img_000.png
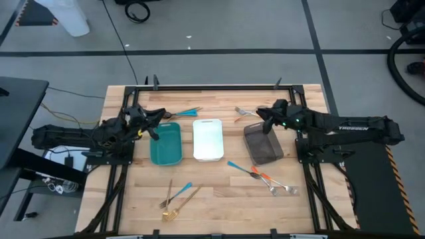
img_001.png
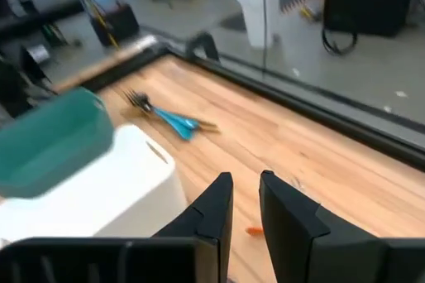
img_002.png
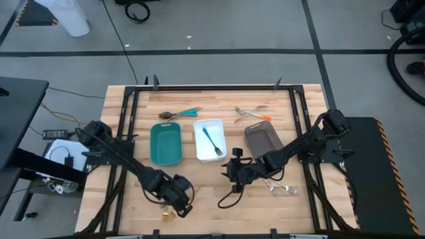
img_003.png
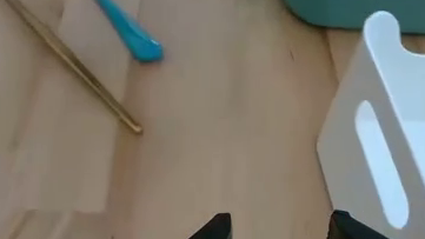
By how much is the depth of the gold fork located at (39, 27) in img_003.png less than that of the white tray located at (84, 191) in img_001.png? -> 132 millimetres
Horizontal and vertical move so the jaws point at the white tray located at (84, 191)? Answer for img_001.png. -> 201 millimetres to the left / 144 millimetres down
